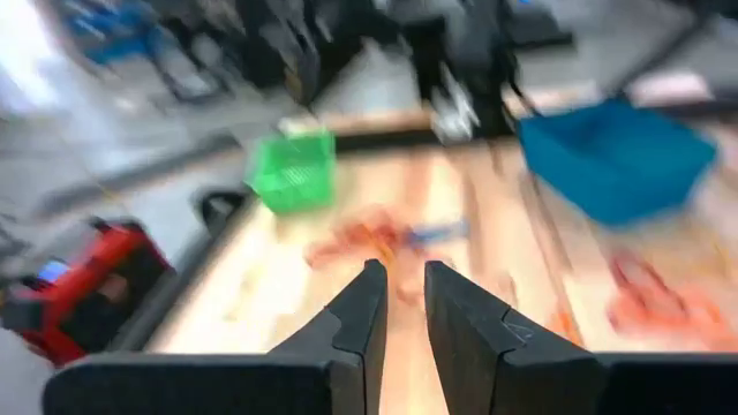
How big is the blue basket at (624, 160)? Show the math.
Real size ~ 18.5 cm
Edge pixels: (558, 115), (683, 203)
Size in pixels = sqrt((683 - 558)**2 + (203 - 115)**2) = 153 px
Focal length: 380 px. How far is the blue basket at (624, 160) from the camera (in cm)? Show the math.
Distance from the camera = focal length * real size / size in pixels = 380 * 18.5 / 153 = 45.9 cm
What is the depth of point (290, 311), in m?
0.38
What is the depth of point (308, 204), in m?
0.53
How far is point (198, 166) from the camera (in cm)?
280.0
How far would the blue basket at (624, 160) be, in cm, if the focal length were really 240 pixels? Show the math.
Distance from the camera = focal length * real size / size in pixels = 240 * 18.5 / 153 = 29.0 cm
